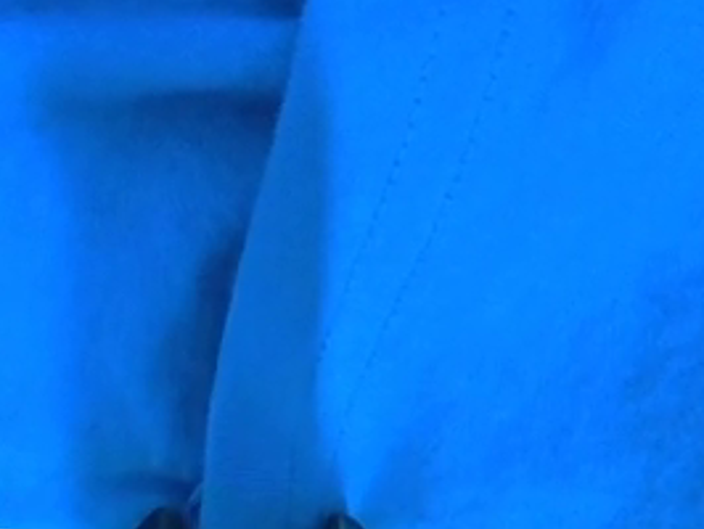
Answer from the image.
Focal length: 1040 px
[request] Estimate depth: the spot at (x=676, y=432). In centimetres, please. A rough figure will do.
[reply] Around 14 centimetres
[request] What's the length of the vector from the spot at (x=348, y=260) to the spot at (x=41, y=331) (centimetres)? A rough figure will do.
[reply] Around 4 centimetres
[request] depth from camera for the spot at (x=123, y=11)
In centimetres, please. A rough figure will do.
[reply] Around 12 centimetres
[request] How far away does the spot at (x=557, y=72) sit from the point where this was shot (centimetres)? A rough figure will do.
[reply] Around 12 centimetres
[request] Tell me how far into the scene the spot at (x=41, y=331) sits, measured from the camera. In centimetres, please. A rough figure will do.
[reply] Around 13 centimetres
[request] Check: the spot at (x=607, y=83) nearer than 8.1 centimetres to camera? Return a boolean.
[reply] False
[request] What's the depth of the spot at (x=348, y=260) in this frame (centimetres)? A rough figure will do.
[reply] Around 12 centimetres
